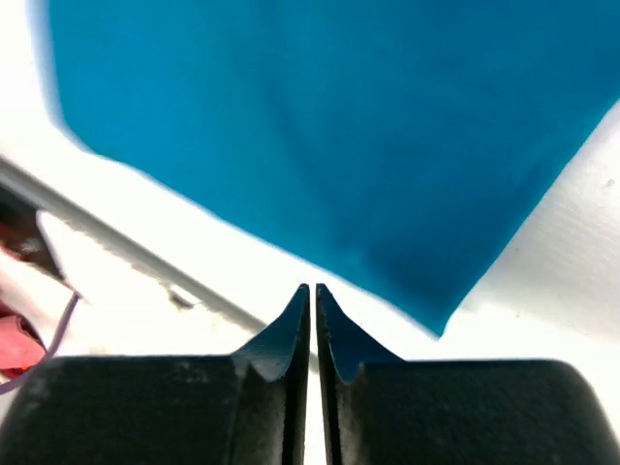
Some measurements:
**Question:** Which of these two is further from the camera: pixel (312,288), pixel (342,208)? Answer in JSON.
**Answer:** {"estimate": "pixel (312,288)"}

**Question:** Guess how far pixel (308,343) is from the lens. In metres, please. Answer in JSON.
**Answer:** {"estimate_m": 0.089}

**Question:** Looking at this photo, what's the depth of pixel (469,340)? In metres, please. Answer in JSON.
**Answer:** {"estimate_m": 0.172}

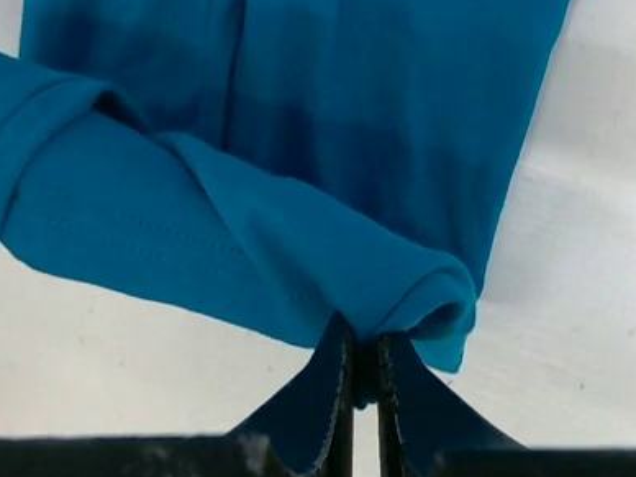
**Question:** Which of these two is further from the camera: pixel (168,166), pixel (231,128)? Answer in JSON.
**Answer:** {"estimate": "pixel (231,128)"}

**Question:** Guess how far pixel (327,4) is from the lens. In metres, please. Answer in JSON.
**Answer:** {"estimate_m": 0.207}

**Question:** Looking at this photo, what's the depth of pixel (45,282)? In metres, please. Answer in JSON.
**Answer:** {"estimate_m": 0.328}

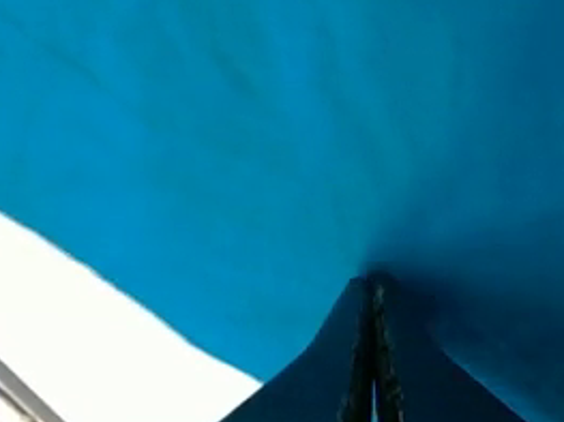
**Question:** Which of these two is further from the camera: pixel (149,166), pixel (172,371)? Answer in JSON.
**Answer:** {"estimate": "pixel (172,371)"}

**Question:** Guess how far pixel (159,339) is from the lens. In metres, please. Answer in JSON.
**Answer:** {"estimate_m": 0.295}

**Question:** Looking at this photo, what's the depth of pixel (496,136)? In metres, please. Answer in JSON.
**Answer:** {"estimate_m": 0.117}

